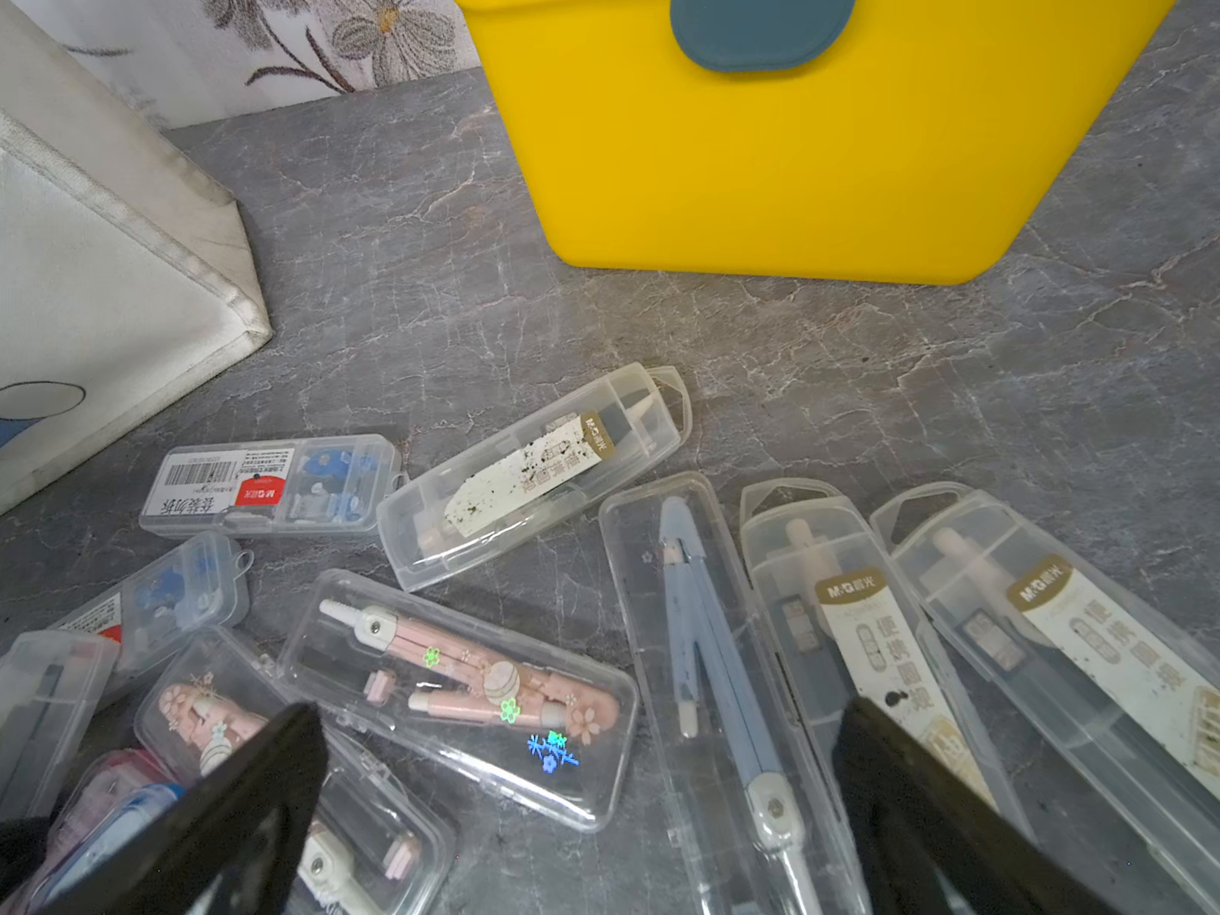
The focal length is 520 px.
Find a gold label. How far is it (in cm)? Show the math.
Pixel: (1041, 584)
Edge pixels: (1014, 606), (1068, 563)
Size in pixels = sqrt((1068 - 1014)^2 + (606 - 563)^2) = 69 px
Actual size: about 2.1 cm
Depth = focal length * actual size / size in pixels = 520 * 2.1 / 69 = 15.8 cm
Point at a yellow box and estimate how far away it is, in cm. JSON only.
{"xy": [877, 162], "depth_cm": 17.8}
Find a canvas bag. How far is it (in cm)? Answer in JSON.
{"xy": [40, 280], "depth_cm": 22.7}
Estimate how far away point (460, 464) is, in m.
0.225
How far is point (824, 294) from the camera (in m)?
0.234
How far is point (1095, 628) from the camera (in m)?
0.152
